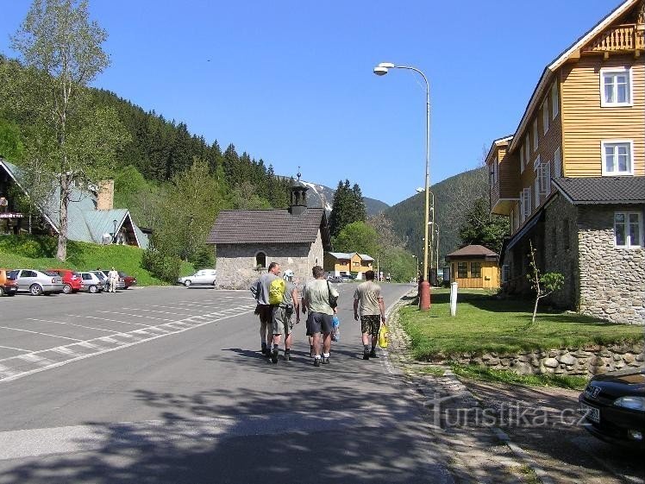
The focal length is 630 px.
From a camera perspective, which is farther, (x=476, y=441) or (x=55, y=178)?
(x=55, y=178)

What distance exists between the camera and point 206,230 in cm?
7388

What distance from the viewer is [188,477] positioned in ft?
17.2

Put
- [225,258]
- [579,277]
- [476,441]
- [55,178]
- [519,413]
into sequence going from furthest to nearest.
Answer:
[225,258] > [55,178] > [579,277] > [519,413] > [476,441]

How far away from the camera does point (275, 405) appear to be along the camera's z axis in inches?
321

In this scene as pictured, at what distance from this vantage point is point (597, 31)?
2384 cm

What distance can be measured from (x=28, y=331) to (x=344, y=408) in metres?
11.8

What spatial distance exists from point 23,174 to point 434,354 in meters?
43.4

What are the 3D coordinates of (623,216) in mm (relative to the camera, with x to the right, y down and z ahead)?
(10375, -890, 21859)

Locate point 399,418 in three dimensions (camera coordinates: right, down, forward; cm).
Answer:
(92, 211, 757)

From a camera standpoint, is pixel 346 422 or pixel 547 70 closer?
pixel 346 422

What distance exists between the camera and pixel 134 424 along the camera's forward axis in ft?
22.8

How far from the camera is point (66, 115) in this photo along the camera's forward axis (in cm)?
4703

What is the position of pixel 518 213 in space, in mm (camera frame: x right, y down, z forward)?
(11634, -1687, 37656)

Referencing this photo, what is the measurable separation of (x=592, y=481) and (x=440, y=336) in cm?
993

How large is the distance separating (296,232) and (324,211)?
14.6ft

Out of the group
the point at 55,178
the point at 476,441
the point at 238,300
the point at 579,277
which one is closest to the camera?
the point at 476,441

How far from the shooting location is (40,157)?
1806 inches

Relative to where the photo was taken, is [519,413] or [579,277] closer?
[519,413]

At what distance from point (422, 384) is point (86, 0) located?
1765 inches

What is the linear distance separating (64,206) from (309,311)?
3960 cm

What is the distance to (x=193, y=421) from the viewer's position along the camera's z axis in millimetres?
7160

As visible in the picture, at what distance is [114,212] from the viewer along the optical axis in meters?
66.8
